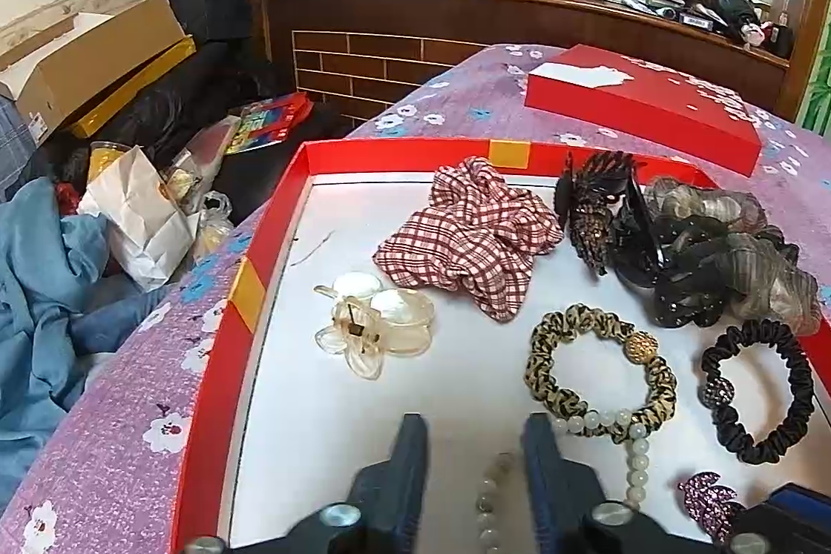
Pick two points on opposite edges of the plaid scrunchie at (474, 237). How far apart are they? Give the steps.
True size ≈ 5.4 cm
Edge pixels: (422, 208), (529, 284)
Size in the image = √((529 - 422)² + (284 - 208)²) = 131 px
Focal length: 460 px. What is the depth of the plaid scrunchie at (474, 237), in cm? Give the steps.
Distance = focal length · true size / size in the image = 460 · 5.4 / 131 = 19.0 cm
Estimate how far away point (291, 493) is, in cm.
13.2
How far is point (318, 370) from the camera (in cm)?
16.7
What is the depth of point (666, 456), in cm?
15.3
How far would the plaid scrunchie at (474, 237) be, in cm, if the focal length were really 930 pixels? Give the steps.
Distance = focal length · true size / size in the image = 930 · 5.4 / 131 = 38.3 cm
